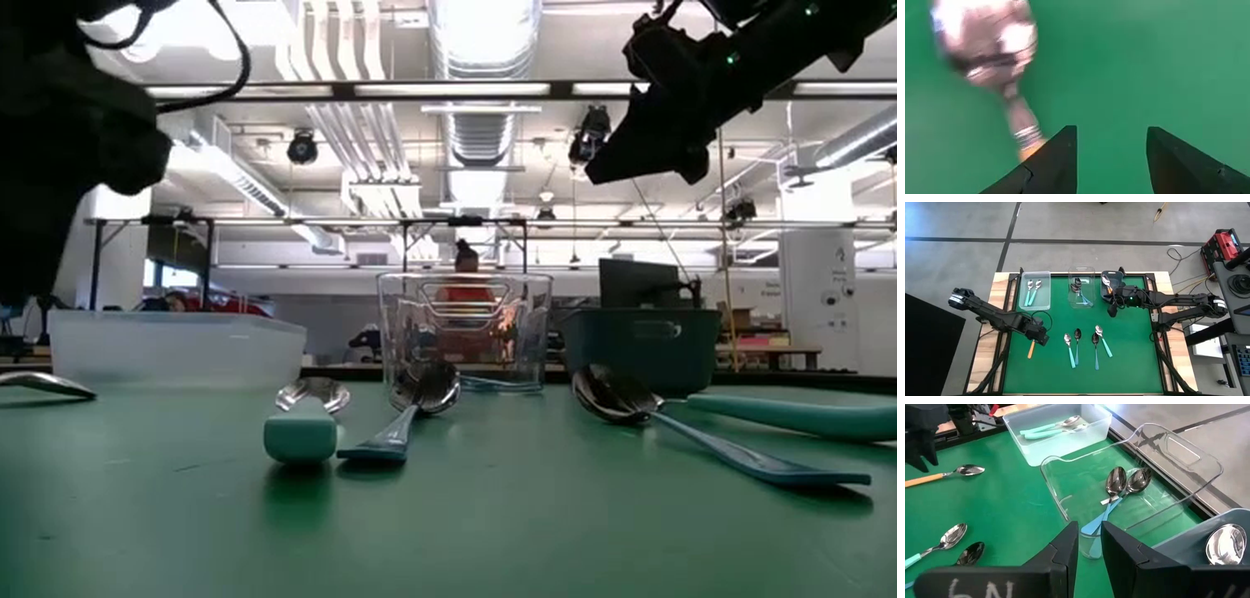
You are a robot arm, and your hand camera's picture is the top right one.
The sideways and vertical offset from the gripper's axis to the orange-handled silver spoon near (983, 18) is 5.0 cm to the left and 4.0 cm up.
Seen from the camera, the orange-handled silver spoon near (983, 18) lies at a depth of 11.8 cm.
